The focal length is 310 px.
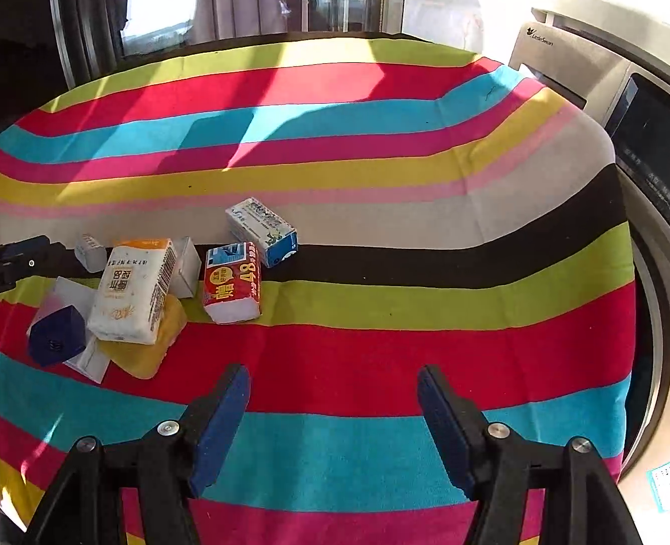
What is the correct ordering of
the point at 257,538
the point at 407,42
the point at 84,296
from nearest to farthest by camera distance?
the point at 257,538, the point at 84,296, the point at 407,42

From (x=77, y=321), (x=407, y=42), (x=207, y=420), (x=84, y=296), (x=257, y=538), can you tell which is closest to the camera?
(x=207, y=420)

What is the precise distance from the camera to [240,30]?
1.671 feet

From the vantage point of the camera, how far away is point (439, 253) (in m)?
0.272

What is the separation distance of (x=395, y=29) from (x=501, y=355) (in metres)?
0.449

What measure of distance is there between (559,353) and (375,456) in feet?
0.540

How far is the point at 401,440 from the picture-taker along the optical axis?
0.169 meters

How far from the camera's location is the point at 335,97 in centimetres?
37.0

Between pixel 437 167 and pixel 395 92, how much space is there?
138 millimetres

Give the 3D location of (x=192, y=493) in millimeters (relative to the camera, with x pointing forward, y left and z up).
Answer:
(55, 35, -54)

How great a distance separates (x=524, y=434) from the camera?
0.165m

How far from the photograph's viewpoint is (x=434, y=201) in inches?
11.81

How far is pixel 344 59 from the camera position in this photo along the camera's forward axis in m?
0.355

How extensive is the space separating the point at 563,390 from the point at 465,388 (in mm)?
89

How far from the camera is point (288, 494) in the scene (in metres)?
0.145

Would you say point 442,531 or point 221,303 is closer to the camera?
point 442,531

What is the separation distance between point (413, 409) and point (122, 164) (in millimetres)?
463

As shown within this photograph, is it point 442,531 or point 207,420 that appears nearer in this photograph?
point 207,420

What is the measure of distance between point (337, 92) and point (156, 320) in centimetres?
35.7

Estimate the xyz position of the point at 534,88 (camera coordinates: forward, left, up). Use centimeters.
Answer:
(23.0, -20.8, 19.5)

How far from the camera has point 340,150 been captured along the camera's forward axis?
0.348 metres

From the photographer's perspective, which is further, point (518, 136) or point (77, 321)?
point (518, 136)

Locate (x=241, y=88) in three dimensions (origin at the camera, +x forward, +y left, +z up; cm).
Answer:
(36.8, 13.1, 26.3)
